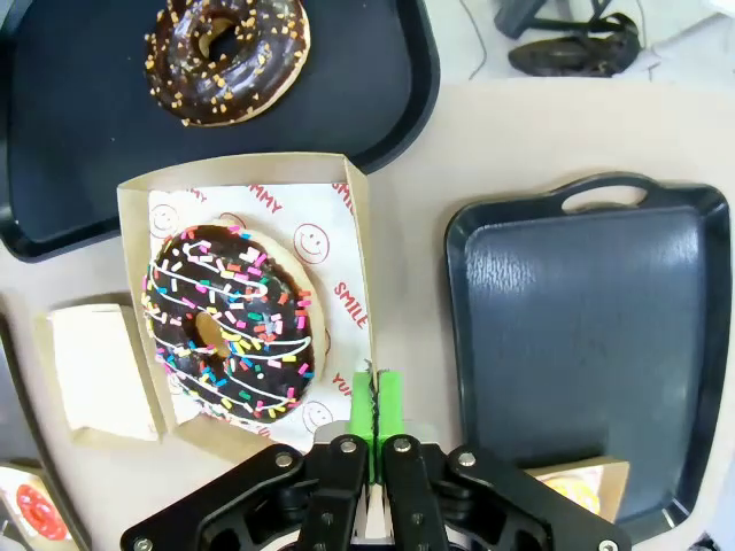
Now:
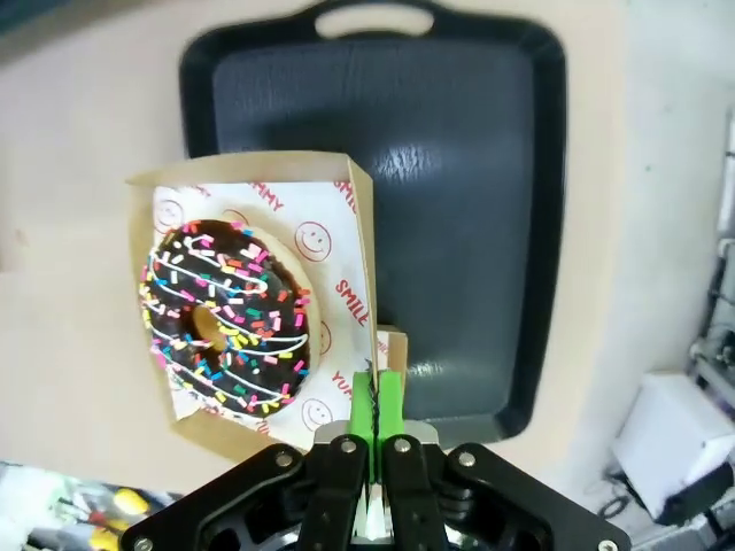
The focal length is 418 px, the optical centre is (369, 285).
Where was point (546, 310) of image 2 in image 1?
[713, 417]
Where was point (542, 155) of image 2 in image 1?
[713, 296]
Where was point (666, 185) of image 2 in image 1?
hidden
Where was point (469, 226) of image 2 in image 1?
[664, 363]
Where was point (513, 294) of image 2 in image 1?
[689, 409]
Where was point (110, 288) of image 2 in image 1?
hidden
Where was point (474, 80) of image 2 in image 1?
[669, 241]
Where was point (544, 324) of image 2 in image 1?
[712, 428]
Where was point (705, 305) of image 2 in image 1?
out of view
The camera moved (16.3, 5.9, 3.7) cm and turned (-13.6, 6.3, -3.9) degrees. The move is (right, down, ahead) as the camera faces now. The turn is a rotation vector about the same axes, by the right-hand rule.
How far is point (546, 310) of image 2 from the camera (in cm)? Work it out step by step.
Match in image 1: (713, 417)
Lens distortion: too large to triangulate
Depth by eye: about 34.2 cm
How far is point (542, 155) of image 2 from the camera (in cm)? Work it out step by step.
Match in image 1: (713, 296)
Lens distortion: too large to triangulate
Depth by eye: about 30.2 cm
